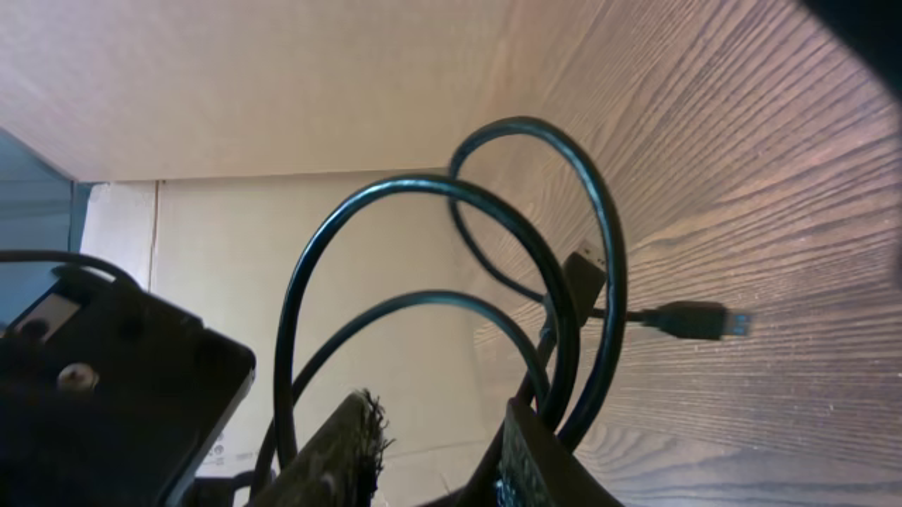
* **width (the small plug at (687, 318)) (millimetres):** 28
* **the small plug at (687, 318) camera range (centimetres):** 34.6
